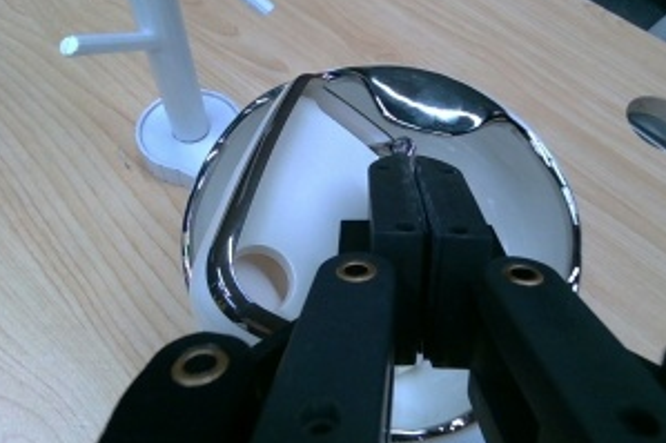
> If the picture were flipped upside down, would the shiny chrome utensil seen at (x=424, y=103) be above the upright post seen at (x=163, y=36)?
yes
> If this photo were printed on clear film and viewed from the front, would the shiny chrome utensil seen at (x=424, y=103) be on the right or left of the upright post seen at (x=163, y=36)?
right
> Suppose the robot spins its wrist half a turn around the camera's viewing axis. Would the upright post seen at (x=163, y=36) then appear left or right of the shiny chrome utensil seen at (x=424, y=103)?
right
